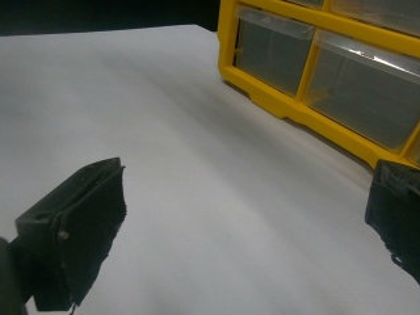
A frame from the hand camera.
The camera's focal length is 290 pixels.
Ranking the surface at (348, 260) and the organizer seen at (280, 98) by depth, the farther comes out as the organizer seen at (280, 98).
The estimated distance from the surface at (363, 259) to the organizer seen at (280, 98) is 196mm.
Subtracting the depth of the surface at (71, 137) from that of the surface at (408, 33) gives -59mm.
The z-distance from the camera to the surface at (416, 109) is 230mm.
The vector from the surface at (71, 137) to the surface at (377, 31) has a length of 290mm.
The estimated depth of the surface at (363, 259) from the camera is 194mm.
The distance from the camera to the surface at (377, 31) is 232mm.
